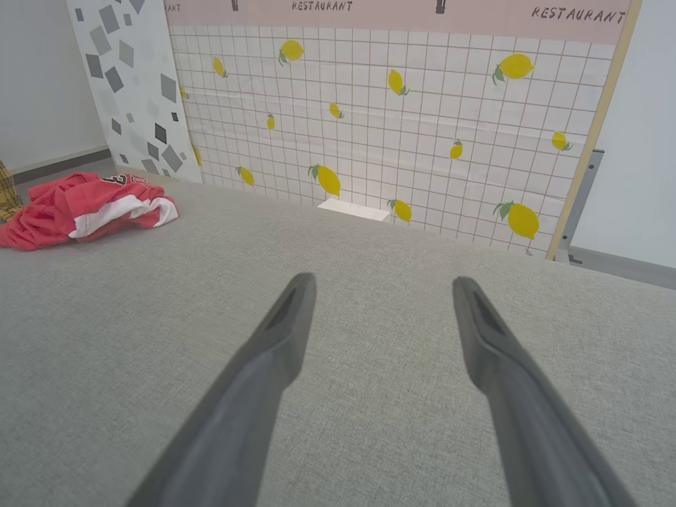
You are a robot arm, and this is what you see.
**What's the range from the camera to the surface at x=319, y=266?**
Approximately 40.1 centimetres.

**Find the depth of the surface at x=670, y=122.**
Around 72.2 centimetres.

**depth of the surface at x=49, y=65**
164.9 centimetres.

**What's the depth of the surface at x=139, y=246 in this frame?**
I'd estimate 45.5 centimetres.

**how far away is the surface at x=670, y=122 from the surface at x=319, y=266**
About 91.4 centimetres apart.

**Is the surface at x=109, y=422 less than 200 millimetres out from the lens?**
No.

